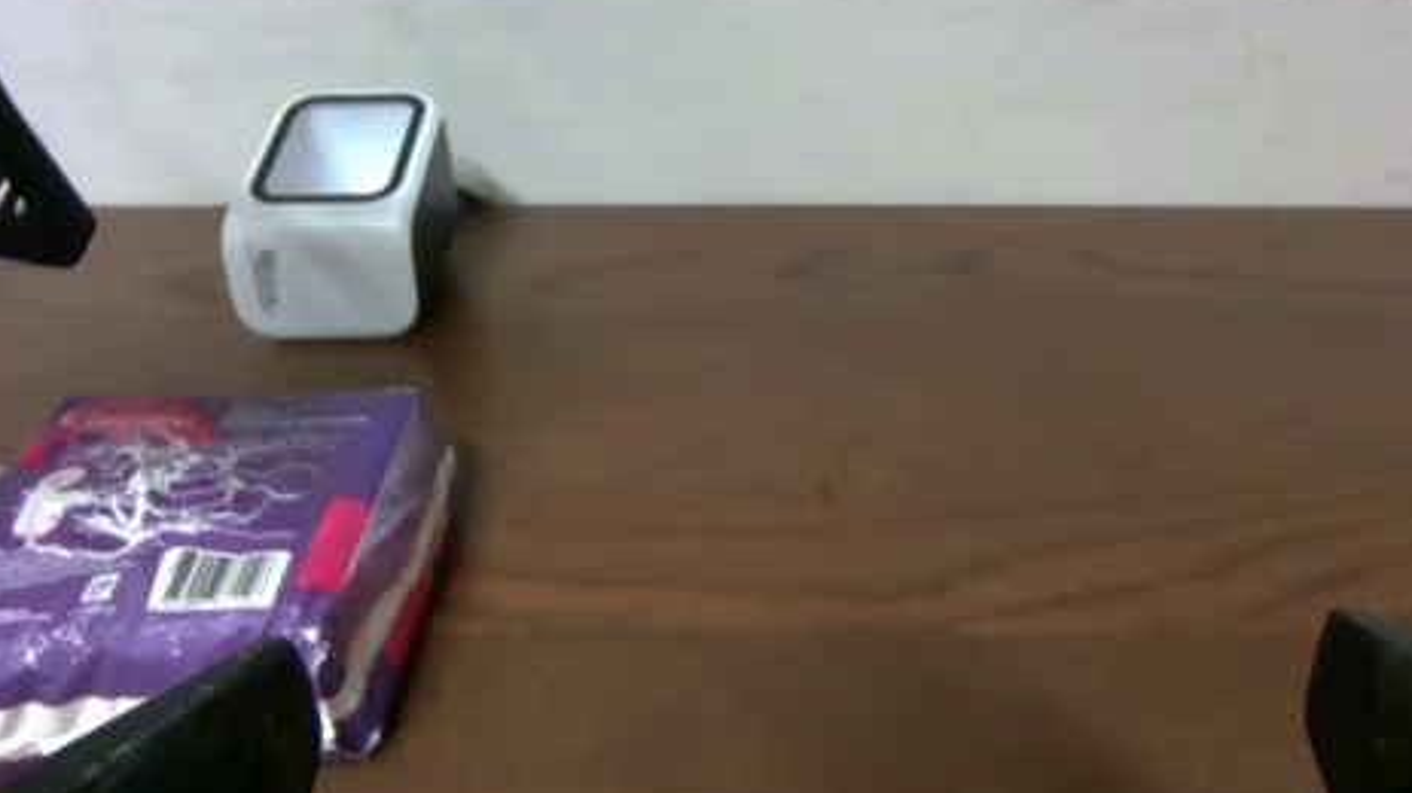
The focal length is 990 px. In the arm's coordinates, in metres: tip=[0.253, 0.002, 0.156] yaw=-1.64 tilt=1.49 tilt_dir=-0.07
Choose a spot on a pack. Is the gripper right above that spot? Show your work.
Pack: at (160, 559)
Going straight down, the gripper lands: below the picture
Error right in the picture ~ -0.169 m
Error up in the picture ~ 0.135 m
Picture right, in the arm's axes = (cos(yaw), sin(yaw)) = (cos(-1.64), sin(-1.64)) = (-0.069, -0.998)
Picture up, in the arm's axes = (-sin(yaw), cos(yaw)) = (0.998, -0.069)
Move = error right * picture right + error up * picture up = -0.169 * (-0.069, -0.998) + 0.135 * (0.998, -0.069) = (0.146, 0.159) m
Target = tip + move = (0.253, 0.002) + (0.146, 0.159) = (0.399, 0.161) m
Distance to move = sqrt(0.146**2 + 0.159**2) = 0.216 m
Lined up (within 0.02 m)? 0.216 >= 0.02, so no
